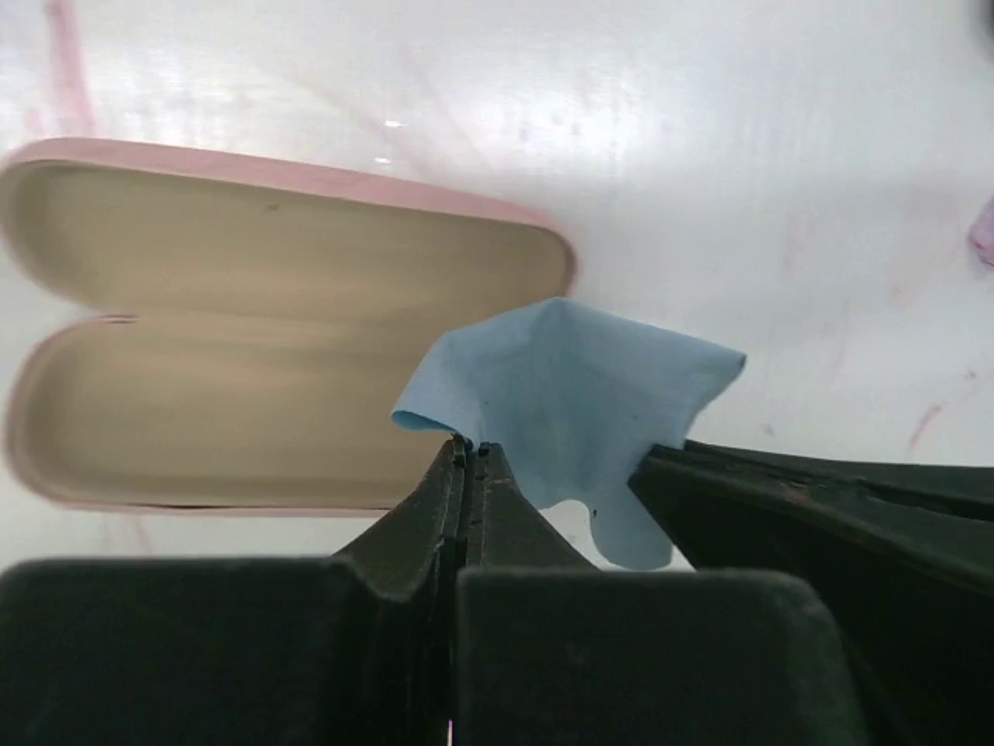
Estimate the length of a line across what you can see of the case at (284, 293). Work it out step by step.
Real span ≈ 12.1 cm
Edge pixels: (280, 507), (287, 163)
Span in pixels = √((287 − 280)² + (507 − 163)²) = 344 px
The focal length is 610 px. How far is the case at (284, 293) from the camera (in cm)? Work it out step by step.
Depth = focal length × real span / span in pixels = 610 × 12.1 / 344 = 21.5 cm
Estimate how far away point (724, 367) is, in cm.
14.2
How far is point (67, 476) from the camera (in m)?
0.178
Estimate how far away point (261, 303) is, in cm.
20.6
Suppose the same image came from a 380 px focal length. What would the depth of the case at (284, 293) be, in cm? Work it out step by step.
Depth = focal length × real span / span in pixels = 380 × 12.1 / 344 = 13.4 cm
